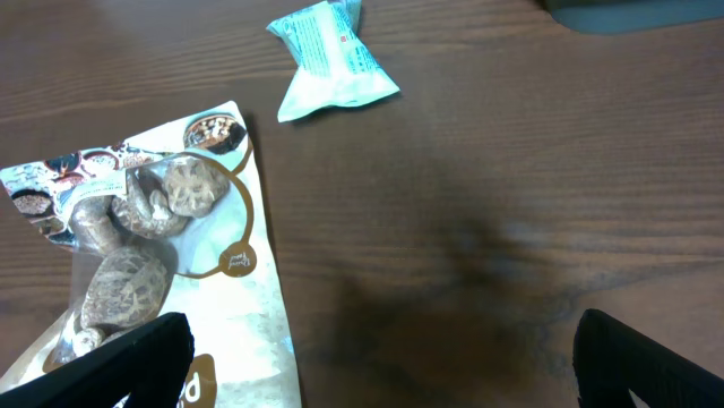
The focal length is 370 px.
Would nudging the mushroom snack pack at 147,203 a little to the left in the camera's view make the gap between the mushroom snack pack at 147,203 and the gripper larger or smaller? larger
Measuring sideways from the mushroom snack pack at 147,203, which edge of the frame, right or left, could a ruler reach in the shortest distance? left
